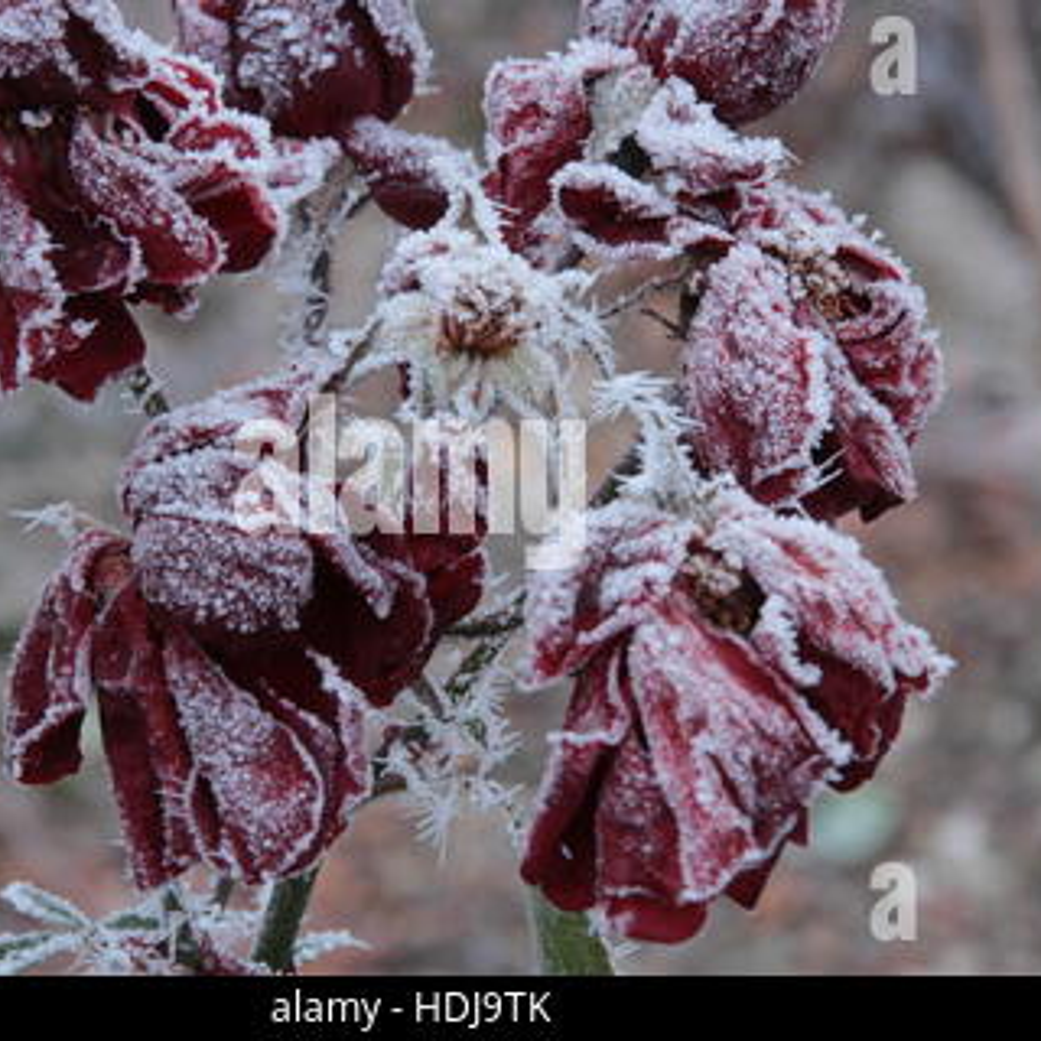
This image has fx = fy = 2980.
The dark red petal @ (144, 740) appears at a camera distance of 13.2 in.
